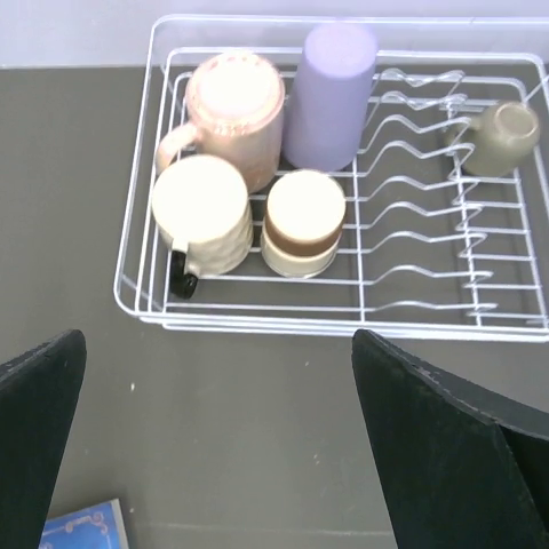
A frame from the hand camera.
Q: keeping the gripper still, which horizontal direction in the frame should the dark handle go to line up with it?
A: right
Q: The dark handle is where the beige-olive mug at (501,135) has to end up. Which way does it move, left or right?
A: left
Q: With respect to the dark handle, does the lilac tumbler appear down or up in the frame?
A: up
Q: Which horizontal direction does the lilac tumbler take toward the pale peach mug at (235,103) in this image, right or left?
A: left
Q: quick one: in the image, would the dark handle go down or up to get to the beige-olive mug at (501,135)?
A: up
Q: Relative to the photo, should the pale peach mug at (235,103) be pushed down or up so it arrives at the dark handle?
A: down
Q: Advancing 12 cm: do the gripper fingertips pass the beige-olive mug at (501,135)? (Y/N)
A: N
